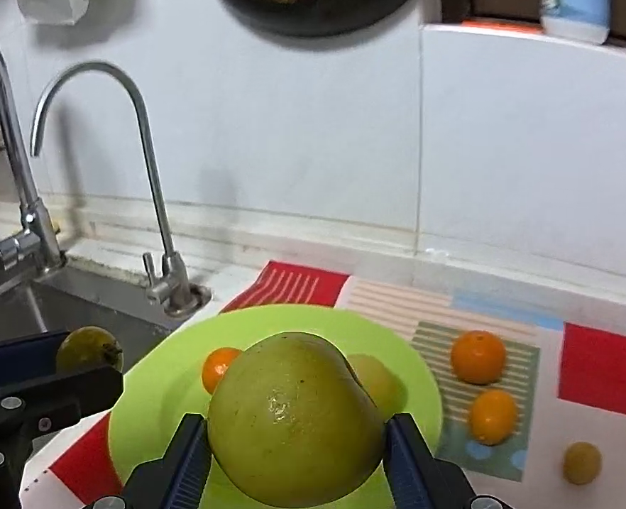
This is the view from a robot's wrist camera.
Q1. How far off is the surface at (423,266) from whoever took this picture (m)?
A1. 0.39 metres.

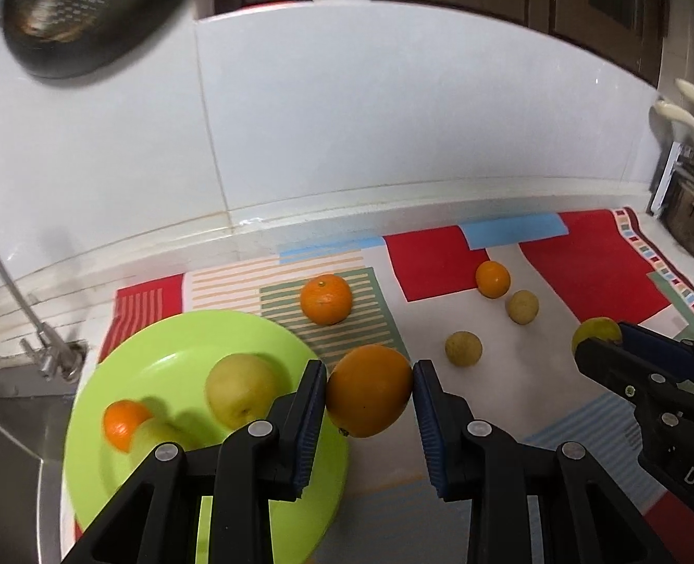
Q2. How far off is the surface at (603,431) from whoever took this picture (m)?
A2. 0.16 metres.

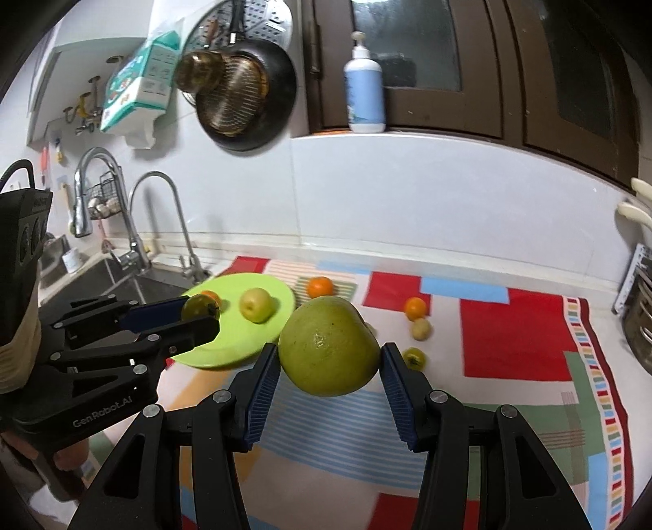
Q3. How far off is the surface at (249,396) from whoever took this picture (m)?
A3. 0.08 metres.

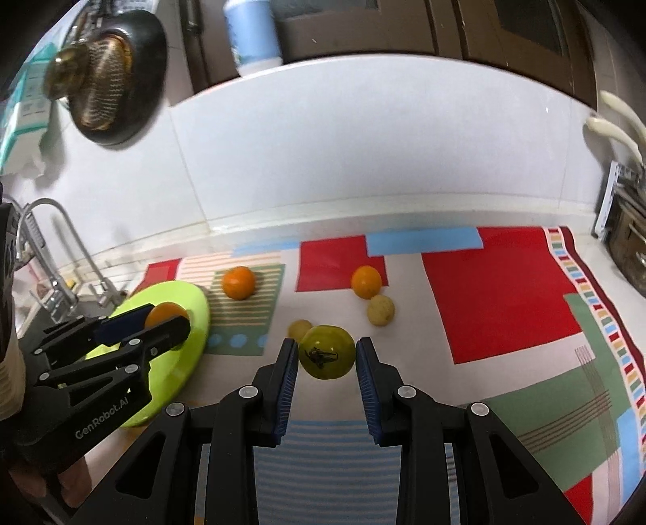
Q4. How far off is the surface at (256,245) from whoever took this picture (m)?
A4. 0.35 metres.

